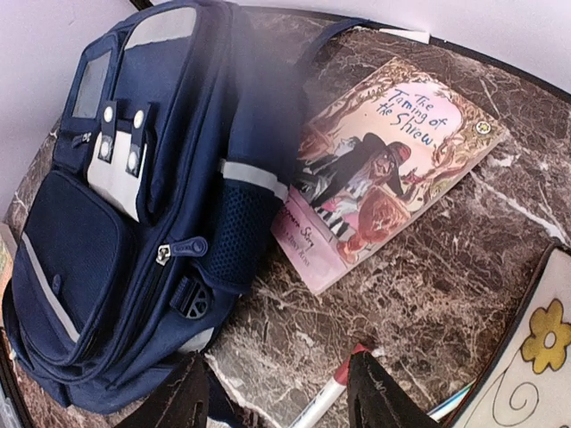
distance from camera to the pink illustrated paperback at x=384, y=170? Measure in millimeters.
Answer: roughly 218 millimeters
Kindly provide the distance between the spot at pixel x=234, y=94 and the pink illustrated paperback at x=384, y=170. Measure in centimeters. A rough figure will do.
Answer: roughly 12 centimeters
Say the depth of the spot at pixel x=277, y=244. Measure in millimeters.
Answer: roughly 244 millimeters
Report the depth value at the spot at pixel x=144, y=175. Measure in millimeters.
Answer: roughly 207 millimeters
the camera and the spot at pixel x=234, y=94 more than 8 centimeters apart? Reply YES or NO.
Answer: YES
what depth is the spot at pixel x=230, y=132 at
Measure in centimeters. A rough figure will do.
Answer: roughly 19 centimeters
